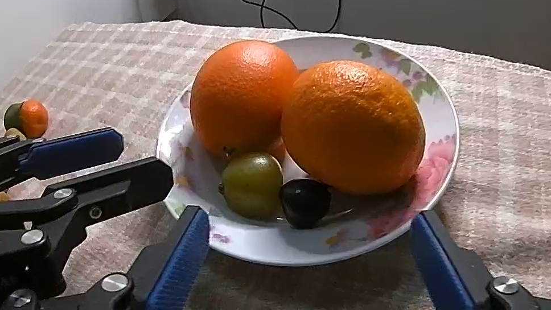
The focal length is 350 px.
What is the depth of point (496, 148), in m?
0.210
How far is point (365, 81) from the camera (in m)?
0.147
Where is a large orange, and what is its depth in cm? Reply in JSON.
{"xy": [353, 129], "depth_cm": 14.3}
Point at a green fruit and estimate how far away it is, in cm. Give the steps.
Pixel: (252, 178)
Edge pixels: (247, 217), (254, 153)
Span in the image = √((254 − 247)² + (217 − 153)²) = 64 px
Physical span ≈ 3.3 cm
Depth = focal length × physical span / span in the image = 350 × 3.3 / 64 = 18.0 cm
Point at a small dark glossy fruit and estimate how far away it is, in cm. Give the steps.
Pixel: (305, 199)
Edge pixels: (281, 203), (330, 203)
Span in the image = 330 − 281 = 49 px
Physical span ≈ 2.4 cm
Depth = focal length × physical span / span in the image = 350 × 2.4 / 49 = 17.1 cm
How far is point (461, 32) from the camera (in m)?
0.554
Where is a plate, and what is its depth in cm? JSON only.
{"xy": [366, 230], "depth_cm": 15.3}
